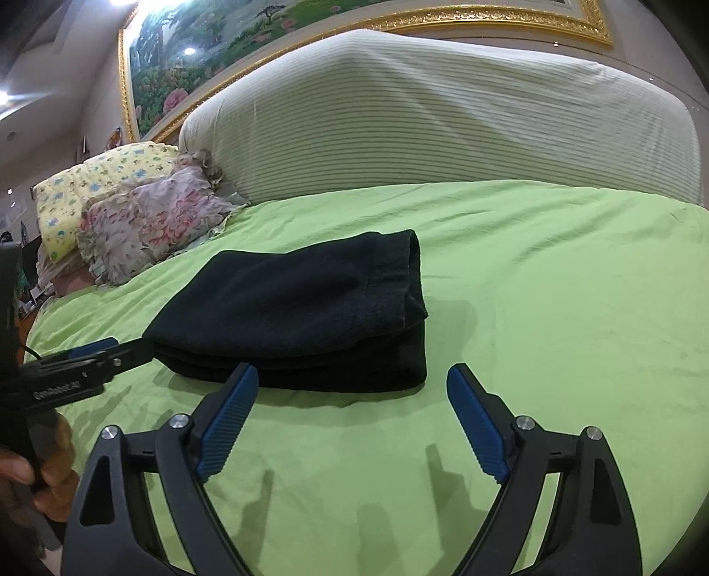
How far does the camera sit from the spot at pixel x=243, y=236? 45.8 centimetres
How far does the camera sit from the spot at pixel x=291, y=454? 15.0 centimetres
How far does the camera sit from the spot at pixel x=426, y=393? 16.4 centimetres
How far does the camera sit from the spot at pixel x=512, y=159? 36.5 centimetres
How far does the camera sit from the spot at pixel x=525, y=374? 14.6 centimetres
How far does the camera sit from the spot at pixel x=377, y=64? 35.6 centimetres
